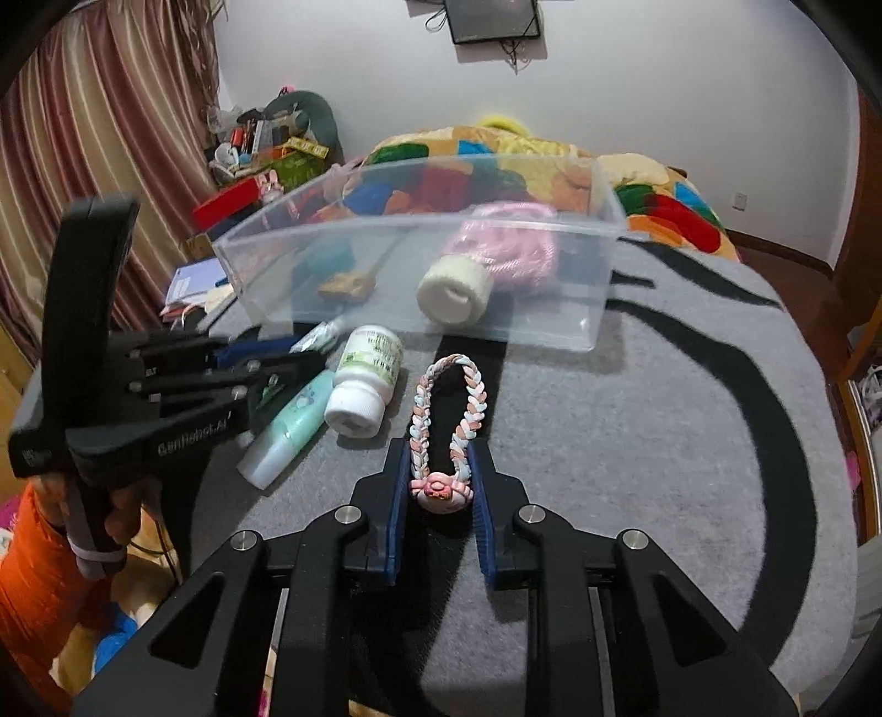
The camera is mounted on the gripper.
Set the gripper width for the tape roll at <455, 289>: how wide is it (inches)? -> Roughly 1.4 inches.
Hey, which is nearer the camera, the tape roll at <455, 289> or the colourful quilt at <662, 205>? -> Going with the tape roll.
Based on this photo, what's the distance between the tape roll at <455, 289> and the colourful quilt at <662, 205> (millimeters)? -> About 584 millimeters.
